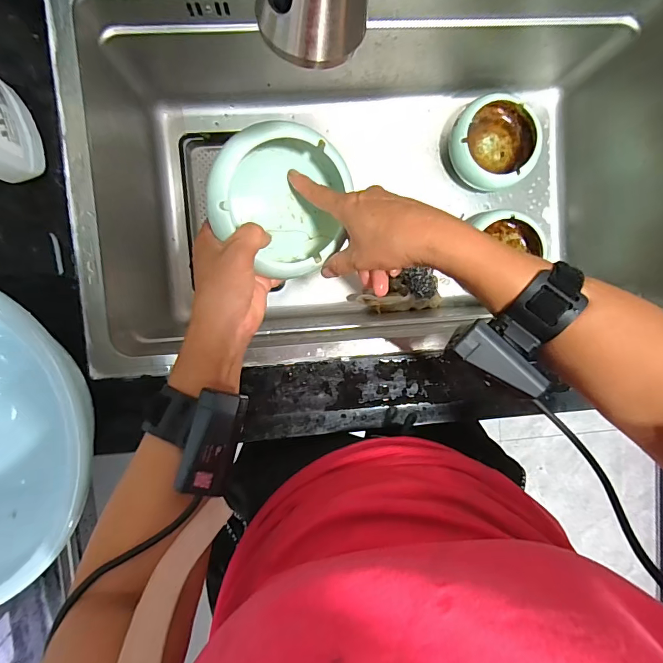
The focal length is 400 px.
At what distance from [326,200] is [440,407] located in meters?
0.258

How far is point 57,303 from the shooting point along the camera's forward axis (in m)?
0.413

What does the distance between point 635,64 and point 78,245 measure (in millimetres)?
680

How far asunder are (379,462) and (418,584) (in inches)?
6.42

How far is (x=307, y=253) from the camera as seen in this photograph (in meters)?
0.400

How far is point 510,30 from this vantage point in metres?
0.527

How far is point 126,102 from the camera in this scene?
0.493 metres

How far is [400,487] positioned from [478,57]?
0.586 m

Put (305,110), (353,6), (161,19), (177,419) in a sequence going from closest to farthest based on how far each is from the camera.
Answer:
(353,6) < (177,419) < (161,19) < (305,110)

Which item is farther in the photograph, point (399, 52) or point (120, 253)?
point (399, 52)

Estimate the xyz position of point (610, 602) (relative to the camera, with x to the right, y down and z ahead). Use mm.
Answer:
(115, 111, 166)

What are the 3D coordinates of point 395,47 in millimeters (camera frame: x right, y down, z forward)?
(80, -352, 501)

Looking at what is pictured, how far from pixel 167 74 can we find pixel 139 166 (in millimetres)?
140

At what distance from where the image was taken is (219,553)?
40.8cm

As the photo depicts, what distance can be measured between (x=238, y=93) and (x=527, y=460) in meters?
1.347

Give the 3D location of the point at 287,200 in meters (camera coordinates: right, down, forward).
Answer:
(-0.042, -0.124, 0.384)

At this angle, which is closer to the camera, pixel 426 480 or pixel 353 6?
pixel 353 6

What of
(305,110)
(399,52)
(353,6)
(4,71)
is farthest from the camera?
(305,110)

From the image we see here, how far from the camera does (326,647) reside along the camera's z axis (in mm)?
170

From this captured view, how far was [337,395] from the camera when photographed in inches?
17.33

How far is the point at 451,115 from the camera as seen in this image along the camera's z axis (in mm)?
625

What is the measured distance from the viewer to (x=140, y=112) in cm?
53.4

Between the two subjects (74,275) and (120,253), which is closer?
(74,275)
